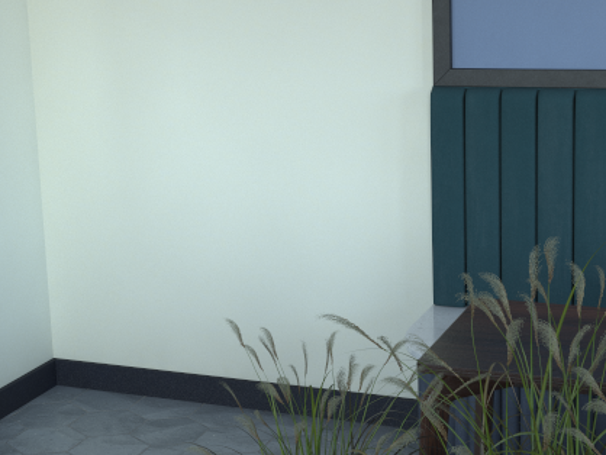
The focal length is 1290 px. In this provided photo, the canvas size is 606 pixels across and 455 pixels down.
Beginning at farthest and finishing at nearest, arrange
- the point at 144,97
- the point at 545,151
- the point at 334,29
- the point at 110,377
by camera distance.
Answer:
the point at 110,377, the point at 144,97, the point at 334,29, the point at 545,151

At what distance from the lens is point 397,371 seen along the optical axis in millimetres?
4310

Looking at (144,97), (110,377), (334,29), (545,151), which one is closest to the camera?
(545,151)

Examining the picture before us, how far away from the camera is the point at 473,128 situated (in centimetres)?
394

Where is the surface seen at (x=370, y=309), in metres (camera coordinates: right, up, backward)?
(0.22, -0.27, -4.29)

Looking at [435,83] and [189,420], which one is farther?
[189,420]

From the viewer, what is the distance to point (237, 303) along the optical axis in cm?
449

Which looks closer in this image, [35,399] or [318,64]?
[318,64]

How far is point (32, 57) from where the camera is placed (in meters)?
4.58

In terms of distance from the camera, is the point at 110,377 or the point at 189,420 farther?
the point at 110,377

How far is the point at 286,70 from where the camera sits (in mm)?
4214

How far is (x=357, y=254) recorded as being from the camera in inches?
168

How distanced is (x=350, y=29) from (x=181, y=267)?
1.06m

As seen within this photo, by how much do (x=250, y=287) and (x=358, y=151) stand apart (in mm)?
642

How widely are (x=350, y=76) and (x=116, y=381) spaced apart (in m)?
1.47

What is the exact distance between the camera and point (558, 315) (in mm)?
2983

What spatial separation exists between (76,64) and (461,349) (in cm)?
225

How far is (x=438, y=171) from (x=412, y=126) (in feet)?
0.60

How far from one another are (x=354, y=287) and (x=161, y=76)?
0.98 meters

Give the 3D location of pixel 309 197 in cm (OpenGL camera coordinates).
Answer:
(2, 10, -429)

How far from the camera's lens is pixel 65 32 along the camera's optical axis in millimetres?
4500

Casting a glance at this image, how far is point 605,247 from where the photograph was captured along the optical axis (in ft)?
12.7

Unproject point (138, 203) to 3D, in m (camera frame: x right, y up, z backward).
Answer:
(-0.58, 0.09, -4.55)
